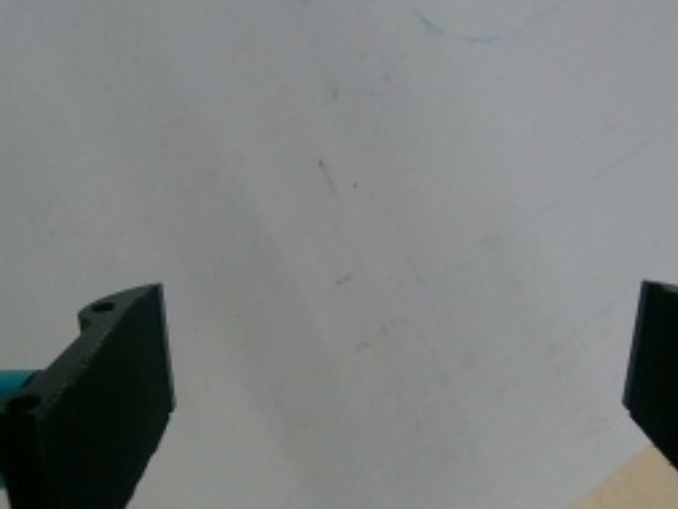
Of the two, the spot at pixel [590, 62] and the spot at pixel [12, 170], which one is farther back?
spot at pixel [590, 62]

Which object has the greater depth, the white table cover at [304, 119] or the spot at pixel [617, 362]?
spot at pixel [617, 362]

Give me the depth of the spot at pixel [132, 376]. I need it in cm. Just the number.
8.5

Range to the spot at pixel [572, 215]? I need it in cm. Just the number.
25.4

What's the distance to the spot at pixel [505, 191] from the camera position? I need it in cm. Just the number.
24.5

